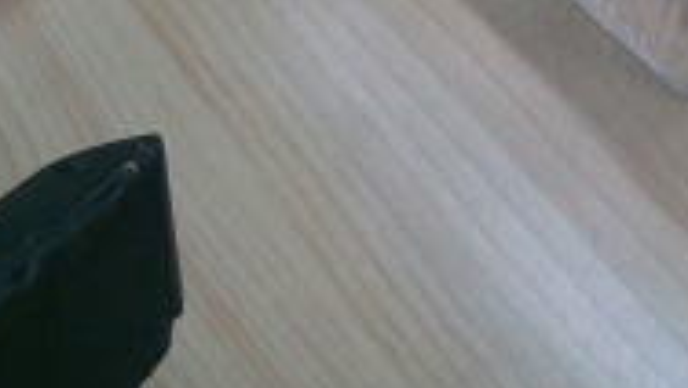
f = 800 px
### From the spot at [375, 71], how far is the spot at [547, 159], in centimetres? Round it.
5cm or so.

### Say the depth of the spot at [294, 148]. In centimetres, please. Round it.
22cm.

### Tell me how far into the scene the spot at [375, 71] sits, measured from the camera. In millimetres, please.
Its depth is about 222mm.

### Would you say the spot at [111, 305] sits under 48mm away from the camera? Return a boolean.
false

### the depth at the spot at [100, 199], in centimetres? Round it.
Looks like 8cm.

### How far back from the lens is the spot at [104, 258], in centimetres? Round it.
Close to 8cm.

